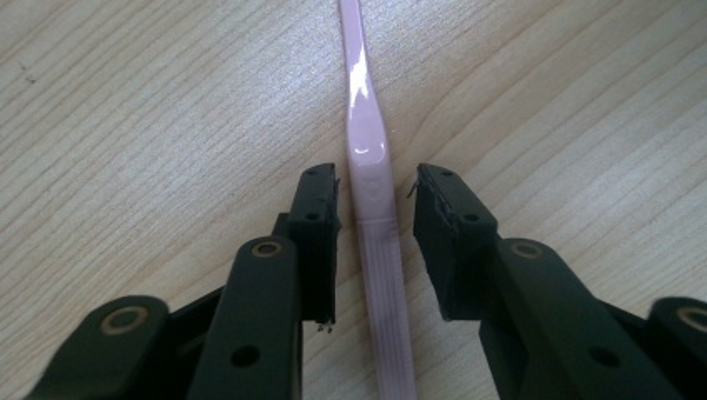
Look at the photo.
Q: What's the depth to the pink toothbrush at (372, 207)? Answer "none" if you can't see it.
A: ~11.2 cm.
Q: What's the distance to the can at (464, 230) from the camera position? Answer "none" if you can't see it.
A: none
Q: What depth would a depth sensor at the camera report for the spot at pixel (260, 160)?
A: ~11.3 cm.
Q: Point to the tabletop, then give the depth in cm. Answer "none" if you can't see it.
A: (150, 107), 10.9 cm
